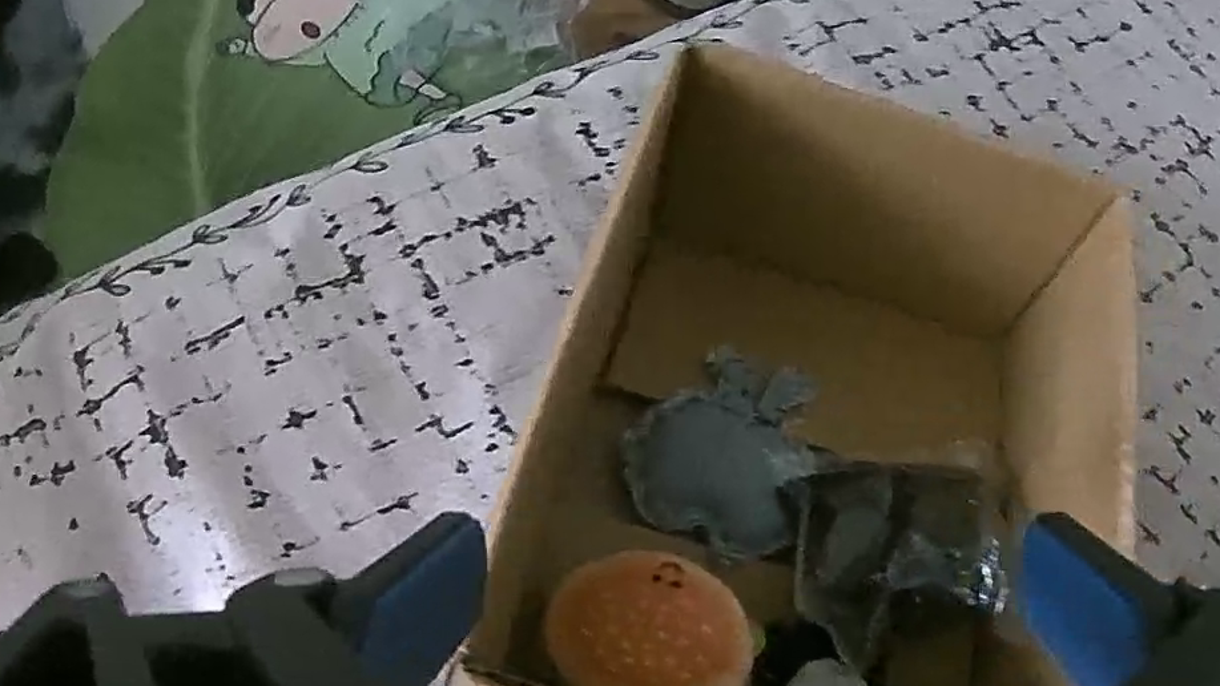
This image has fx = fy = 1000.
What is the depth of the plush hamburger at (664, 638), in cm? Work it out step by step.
True span ≈ 5.7 cm
Edges: (547, 609), (752, 661)
Span in the image = √((752 - 547)² + (661 - 609)²) = 211 px
Depth = focal length · true span / span in the image = 1000 · 5.7 / 211 = 27.0 cm
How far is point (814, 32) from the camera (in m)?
0.432
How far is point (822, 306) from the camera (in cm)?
35.7
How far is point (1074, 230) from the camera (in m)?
0.315
